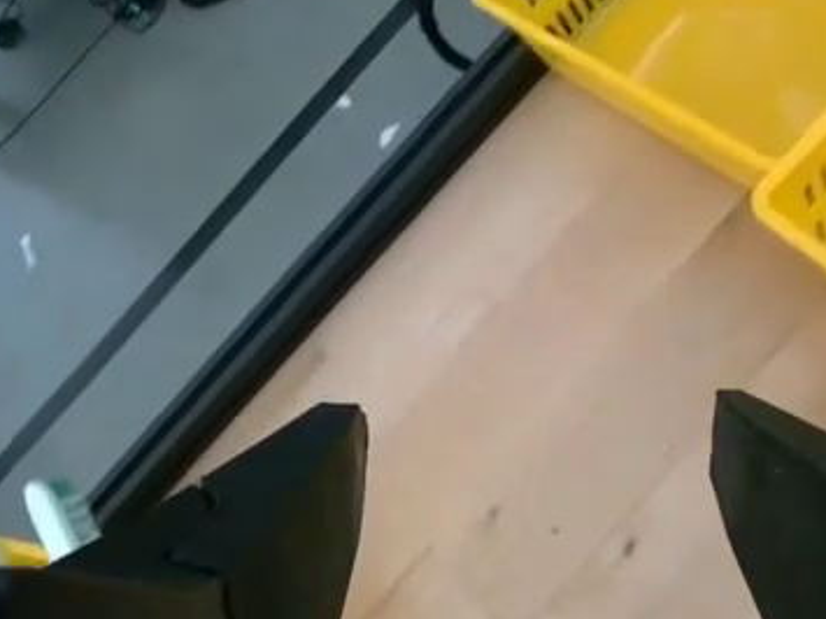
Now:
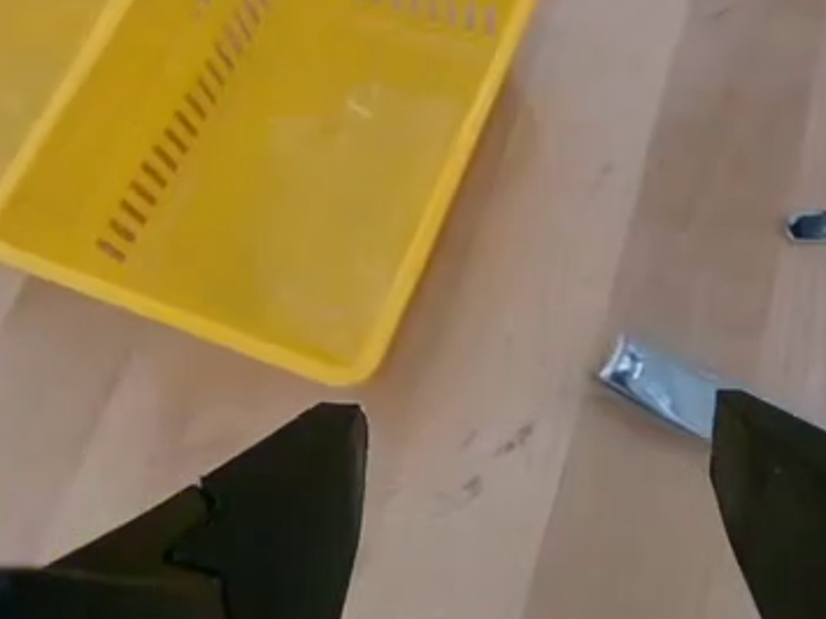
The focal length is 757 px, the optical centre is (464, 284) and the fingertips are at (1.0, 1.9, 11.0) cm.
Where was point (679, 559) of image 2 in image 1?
out of view
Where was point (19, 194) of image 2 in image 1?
[796, 170]
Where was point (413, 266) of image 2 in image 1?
out of view
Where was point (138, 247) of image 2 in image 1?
out of view
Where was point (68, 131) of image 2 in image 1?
out of view
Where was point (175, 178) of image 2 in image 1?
out of view
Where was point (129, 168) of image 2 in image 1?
out of view
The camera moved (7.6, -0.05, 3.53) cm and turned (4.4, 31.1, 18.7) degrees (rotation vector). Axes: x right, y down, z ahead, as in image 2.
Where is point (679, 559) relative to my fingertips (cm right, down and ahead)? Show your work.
Same point in image 1: out of view, so can't triangulate
Depth: about 20.5 cm
Right of the camera = (x - centre x) * depth / focal length = (679 - 464) * 20.5 / 757 = 5.8 cm
Down from the camera = (y - centre y) * depth / focal length = (559 - 284) * 20.5 / 757 = 7.4 cm
From the fingertips = (right, down, depth) - fingertips = (5.8, 7.4, 20.5) - (1.0, 1.9, 11.0) = (4.8, 5.5, 9.5) cm
Between the fingers? no
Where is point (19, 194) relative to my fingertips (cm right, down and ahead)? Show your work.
Same point in image 1: (796, 170)
Lens distortion: small
Corrected for the turn = (796, 170) rotated by (-4.4, -31.1, -18.7) degrees = (331, 207)
Parallax in x = 331 - 19 = 312 px
Pixels from centre = 331 - 464 = -133 px
Depth = (focal length * move right - pixels from centre * move ahead) / parallax = (757 * 7.6 - (-133) * 3.53) / 312 = (5753.2 - (-469.49)) / 312 = 6222.69 / 312 = 19.9 cm
Right of the camera = (x - centre x) * depth / focal length = (19 - 464) * 19.9 / 757 = -11.7 cm
Down from the camera = (y - centre y) * depth / focal length = (194 - 284) * 19.9 / 757 = -2.4 cm
From the fingertips = (right, down, depth) - fingertips = (-11.7, -2.4, 19.9) - (1.0, 1.9, 11.0) = (-12.7, -4.3, 8.9) cm
Between the fingers? no
